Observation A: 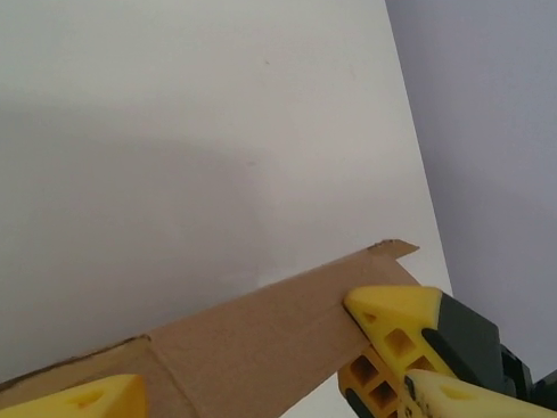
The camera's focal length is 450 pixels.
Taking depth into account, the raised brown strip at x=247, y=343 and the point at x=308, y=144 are 294 mm apart.
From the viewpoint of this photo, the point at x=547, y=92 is 572 mm away.
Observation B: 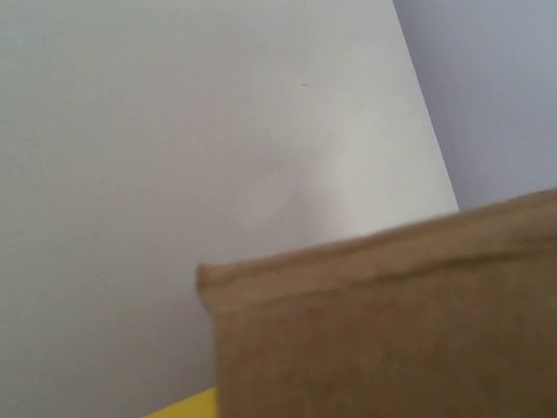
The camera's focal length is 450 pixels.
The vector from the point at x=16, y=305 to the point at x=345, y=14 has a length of 389 mm.
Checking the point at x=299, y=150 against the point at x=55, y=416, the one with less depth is the point at x=55, y=416.
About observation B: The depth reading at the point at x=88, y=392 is 131 mm.
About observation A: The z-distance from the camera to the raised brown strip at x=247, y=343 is 144 mm.
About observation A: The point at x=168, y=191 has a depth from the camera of 283 mm.
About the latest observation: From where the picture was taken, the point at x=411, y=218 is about 441 mm away.
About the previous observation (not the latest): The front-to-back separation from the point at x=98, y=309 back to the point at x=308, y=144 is 182 mm.
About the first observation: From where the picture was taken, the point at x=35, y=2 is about 234 mm away.
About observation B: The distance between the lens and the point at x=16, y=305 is 121 mm.
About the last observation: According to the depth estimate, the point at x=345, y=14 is 422 mm from the camera.
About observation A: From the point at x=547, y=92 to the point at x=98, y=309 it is 585 mm.
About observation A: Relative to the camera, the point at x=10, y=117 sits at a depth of 215 mm.
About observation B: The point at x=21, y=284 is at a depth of 123 mm.
